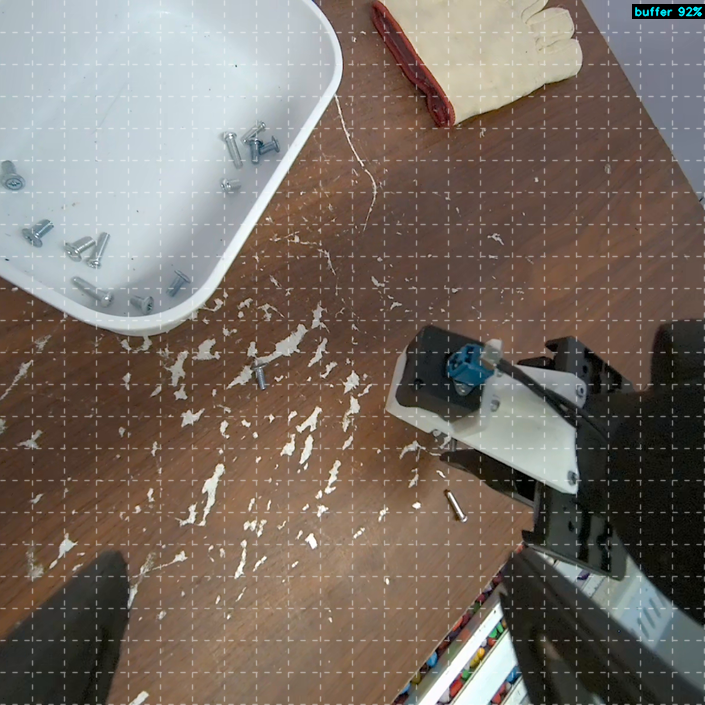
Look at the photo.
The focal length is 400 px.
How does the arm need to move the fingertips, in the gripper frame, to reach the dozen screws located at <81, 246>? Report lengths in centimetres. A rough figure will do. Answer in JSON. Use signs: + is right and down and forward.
{"right_cm": -14, "down_cm": -3, "forward_cm": 18}
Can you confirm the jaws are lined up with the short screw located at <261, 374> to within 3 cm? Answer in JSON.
{"answer": false}
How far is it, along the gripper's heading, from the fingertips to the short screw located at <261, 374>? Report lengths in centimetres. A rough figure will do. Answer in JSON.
{"answer_cm": 16}
